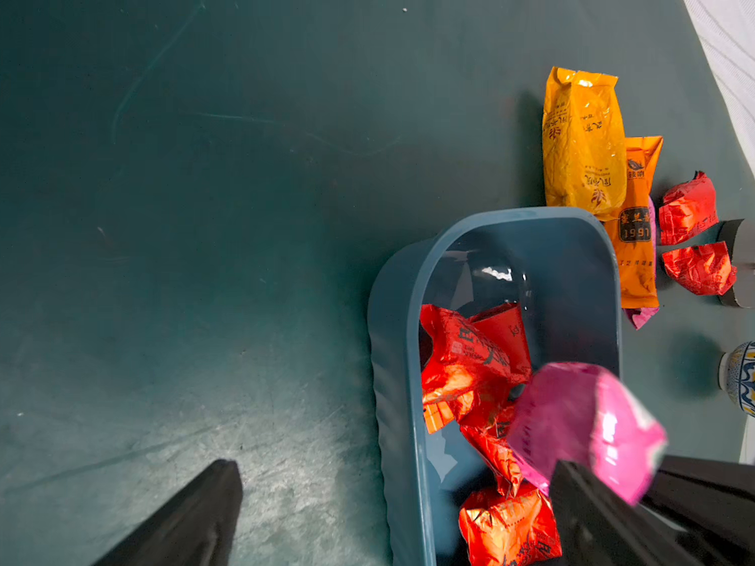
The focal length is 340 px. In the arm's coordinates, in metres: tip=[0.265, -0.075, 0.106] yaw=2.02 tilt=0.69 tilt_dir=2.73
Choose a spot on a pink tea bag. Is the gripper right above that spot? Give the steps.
Pink tea bag: at (580, 420)
Where the gripper would land: (301, 389)
Gap right in the picture ≈ 0.080 m
Gap up in the picture ≈ 0.002 m
Picture right, in the arm's axes = (cos(yaw), sin(yaw)) = (cos(2.02), sin(2.02)) = (-0.434, 0.901)
Picture up, in the arm's axes = (-sin(yaw), cos(yaw)) = (-0.901, -0.434)
Move = gap right * picture right + gap up * picture up = 0.080 * (-0.434, 0.901) + 0.002 * (-0.901, -0.434) = (-0.037, 0.071) m
Target = tip + move = (0.265, -0.075) + (-0.037, 0.071) = (0.228, -0.004) m
Length of the move = sqrt((-0.037)^2 + 0.071^2) = 0.080 m
Lined up (within 0.02 m)? 0.080 >= 0.02, so no
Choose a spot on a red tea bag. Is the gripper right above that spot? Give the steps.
Red tea bag: at (701, 268)
Where the gripper would land: (301, 389)
Gap right in the picture ≈ 0.410 m
Gap up in the picture ≈ 0.062 m
Picture right, in the arm's axes = (cos(yaw), sin(yaw)) = (cos(2.02), sin(2.02)) = (-0.434, 0.901)
Picture up, in the arm's axes = (-sin(yaw), cos(yaw)) = (-0.901, -0.434)
Move = gap right * picture right + gap up * picture up = 0.410 * (-0.434, 0.901) + 0.062 * (-0.901, -0.434) = (-0.234, 0.343) m
Target = tip + move = (0.265, -0.075) + (-0.234, 0.343) = (0.031, 0.268) m
Length of the move = sqrt((-0.234)^2 + 0.343^2) = 0.415 m
Lined up (within 0.02 m)? 0.415 >= 0.02, so no
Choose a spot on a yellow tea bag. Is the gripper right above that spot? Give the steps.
Yellow tea bag: at (584, 145)
Where the gripper would land: (301, 389)
Gap right in the picture ≈ 0.195 m
Gap up in the picture ≈ 0.144 m
Picture right, in the arm's axes = (cos(yaw), sin(yaw)) = (cos(2.02), sin(2.02)) = (-0.434, 0.901)
Picture up, in the arm's axes = (-sin(yaw), cos(yaw)) = (-0.901, -0.434)
Move = gap right * picture right + gap up * picture up = 0.195 * (-0.434, 0.901) + 0.144 * (-0.901, -0.434) = (-0.214, 0.113) m
Target = tip + move = (0.265, -0.075) + (-0.214, 0.113) = (0.051, 0.038) m
Length of the move = sqrt((-0.214)^2 + 0.113^2) = 0.242 m
Lined up (within 0.02 m)? 0.242 >= 0.02, so no
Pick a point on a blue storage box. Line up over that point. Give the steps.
Blue storage box: at (537, 257)
Where the gripper would land: (301, 389)
Gap right in the picture ≈ 0.159 m
Gap up in the picture ≈ 0.068 m
Picture right, in the arm's axes = (cos(yaw), sin(yaw)) = (cos(2.02), sin(2.02)) = (-0.434, 0.901)
Picture up, in the arm's axes = (-sin(yaw), cos(yaw)) = (-0.901, -0.434)
Move = gap right * picture right + gap up * picture up = 0.159 * (-0.434, 0.901) + 0.068 * (-0.901, -0.434) = (-0.130, 0.114) m
Target = tip + move = (0.265, -0.075) + (-0.130, 0.114) = (0.135, 0.039) m
Length of the move = sqrt((-0.130)^2 + 0.114^2) = 0.173 m
Already lined up (within 0.02 m)? 0.173 >= 0.02, so no
